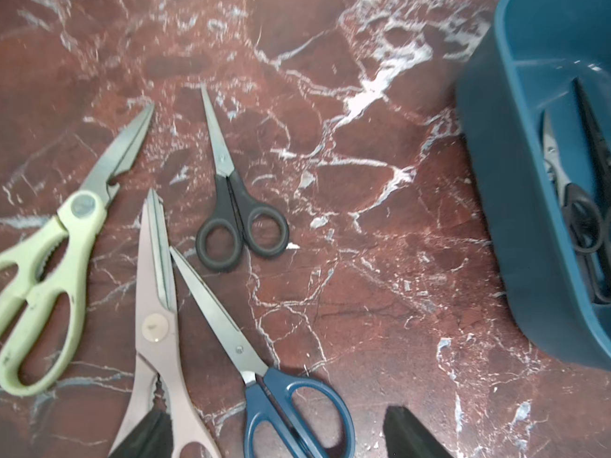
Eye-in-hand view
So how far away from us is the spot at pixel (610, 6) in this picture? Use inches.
10.0 in
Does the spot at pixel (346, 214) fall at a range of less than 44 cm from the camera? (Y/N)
Y
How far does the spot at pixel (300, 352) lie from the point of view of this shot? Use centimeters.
20.5 cm
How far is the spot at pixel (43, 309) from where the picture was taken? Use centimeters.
17.9 cm
